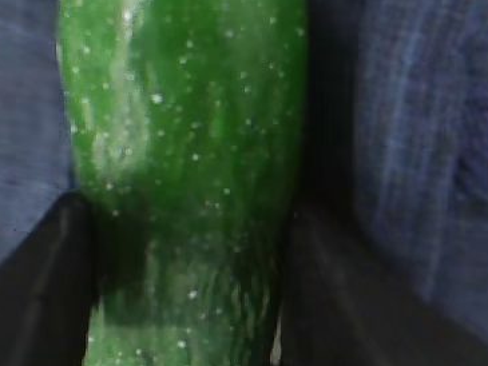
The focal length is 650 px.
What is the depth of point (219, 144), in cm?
9.9
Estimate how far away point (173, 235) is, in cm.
10.1
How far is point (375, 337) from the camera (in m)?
0.07
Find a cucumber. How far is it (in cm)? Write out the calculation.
Position in the image: (181, 111)
Edges: (72, 140), (301, 140)
Span in pixels = 301 − 72 = 229 px
Physical span ≈ 3.7 cm
Depth = focal length × physical span / span in pixels = 650 × 3.7 / 229 = 10.5 cm
